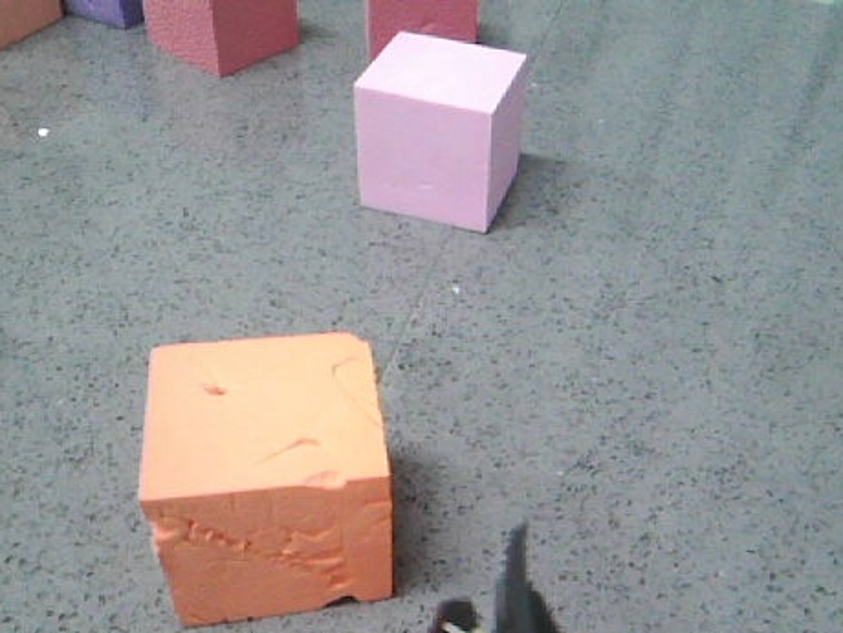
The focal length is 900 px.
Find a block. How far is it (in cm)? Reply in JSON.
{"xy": [264, 466], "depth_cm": 23.6}
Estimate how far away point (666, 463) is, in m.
0.326
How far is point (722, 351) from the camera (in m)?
0.372
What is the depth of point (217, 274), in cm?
38.7
